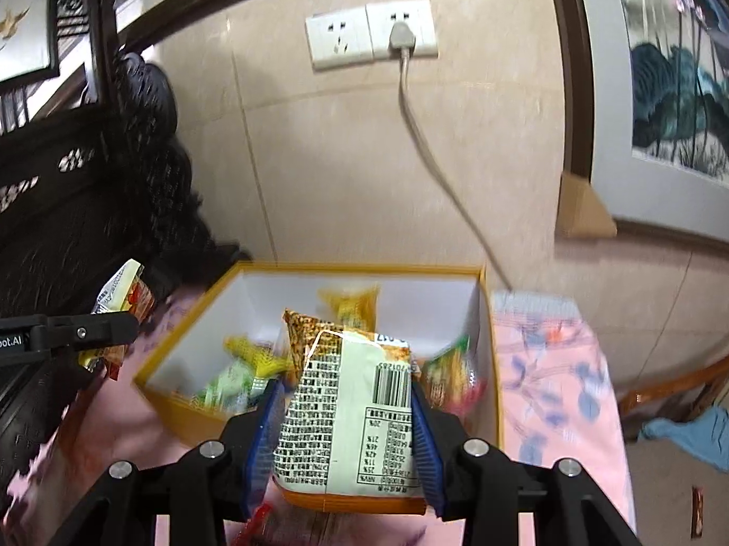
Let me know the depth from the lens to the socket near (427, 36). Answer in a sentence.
The distance between the lens and the socket near (427, 36) is 298 mm.
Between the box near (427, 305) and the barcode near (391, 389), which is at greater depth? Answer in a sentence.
For the box near (427, 305) versus the barcode near (391, 389), the deeper object is the box.
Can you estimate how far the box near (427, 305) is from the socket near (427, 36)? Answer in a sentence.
A straight line from the socket near (427, 36) to the box near (427, 305) would be 354 mm long.
